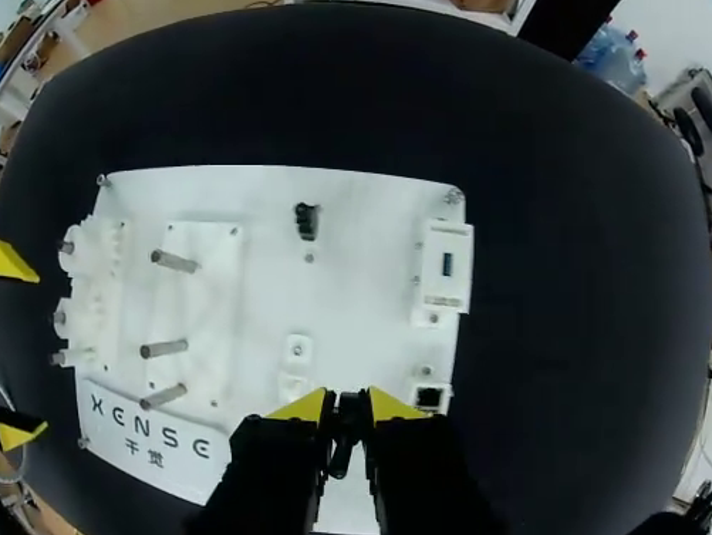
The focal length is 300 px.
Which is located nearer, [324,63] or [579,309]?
[579,309]

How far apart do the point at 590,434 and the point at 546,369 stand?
9.5cm

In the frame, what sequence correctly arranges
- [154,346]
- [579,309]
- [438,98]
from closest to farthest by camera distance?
[154,346], [579,309], [438,98]

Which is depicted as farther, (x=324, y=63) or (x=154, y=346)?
(x=324, y=63)

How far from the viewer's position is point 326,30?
0.724 feet

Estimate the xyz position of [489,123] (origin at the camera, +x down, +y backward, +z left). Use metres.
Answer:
(-0.118, -0.206, -0.106)

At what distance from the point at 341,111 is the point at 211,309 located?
6.51 inches

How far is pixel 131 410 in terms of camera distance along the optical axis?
0.160 meters

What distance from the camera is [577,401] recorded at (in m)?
0.175

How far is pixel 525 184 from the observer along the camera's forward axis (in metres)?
0.198

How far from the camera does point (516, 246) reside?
19.1cm

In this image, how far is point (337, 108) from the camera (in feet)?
0.669

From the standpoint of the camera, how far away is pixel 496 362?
0.588 ft

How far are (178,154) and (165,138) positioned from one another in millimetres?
27

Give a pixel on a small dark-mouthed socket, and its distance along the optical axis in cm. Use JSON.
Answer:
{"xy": [432, 399], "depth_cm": 14.9}

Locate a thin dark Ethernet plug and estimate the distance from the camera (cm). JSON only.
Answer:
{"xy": [344, 440], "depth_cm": 8.9}

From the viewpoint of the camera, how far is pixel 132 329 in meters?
0.170

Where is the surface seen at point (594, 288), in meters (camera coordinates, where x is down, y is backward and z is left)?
(0.014, -0.188, -0.194)

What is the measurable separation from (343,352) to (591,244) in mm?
216
